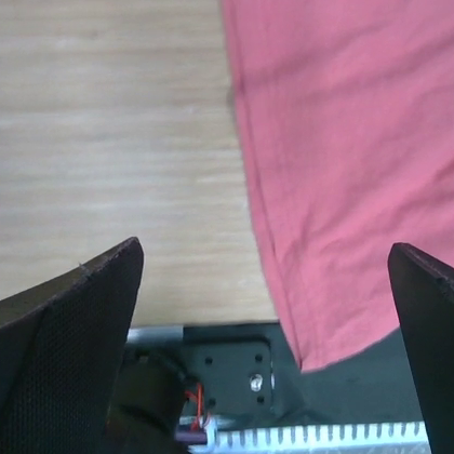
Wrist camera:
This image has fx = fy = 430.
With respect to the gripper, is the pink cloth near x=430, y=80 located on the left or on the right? right
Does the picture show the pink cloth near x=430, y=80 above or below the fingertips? above
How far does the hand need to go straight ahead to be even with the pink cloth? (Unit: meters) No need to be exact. 0.17
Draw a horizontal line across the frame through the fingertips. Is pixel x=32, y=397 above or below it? below
